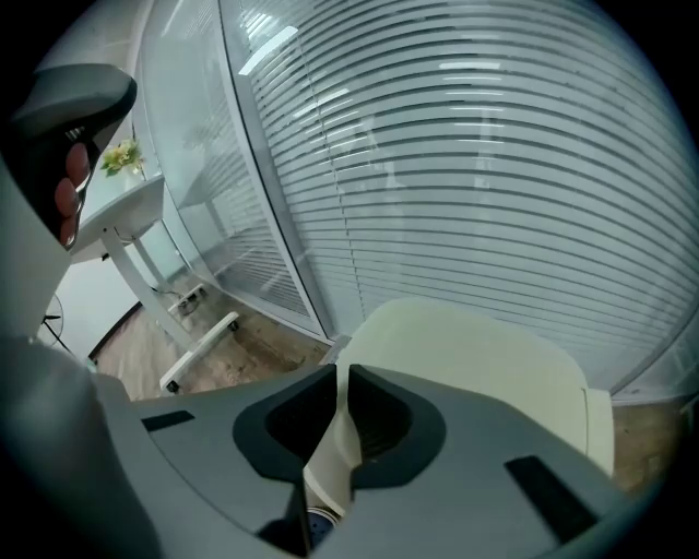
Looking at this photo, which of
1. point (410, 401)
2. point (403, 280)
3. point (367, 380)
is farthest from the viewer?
point (403, 280)

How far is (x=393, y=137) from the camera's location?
0.551ft

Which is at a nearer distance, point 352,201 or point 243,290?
point 352,201

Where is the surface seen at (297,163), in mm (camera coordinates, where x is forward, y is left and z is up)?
(253, 94, 211)

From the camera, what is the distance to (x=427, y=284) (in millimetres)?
291

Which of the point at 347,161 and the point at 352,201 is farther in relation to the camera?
the point at 352,201

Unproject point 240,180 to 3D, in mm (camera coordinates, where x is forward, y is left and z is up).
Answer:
(329, 271, 248)

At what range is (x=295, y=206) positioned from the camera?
12.72 inches

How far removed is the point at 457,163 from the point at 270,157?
12.82 inches

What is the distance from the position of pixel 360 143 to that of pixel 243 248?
0.54 meters

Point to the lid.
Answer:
[470, 351]

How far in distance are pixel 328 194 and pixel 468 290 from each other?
0.30 m

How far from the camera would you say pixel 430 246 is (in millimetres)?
242

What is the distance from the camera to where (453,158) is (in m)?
0.15

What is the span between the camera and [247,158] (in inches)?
10.04

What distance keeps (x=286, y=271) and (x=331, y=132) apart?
38.3cm

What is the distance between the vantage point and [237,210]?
1.355ft

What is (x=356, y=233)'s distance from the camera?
295 mm
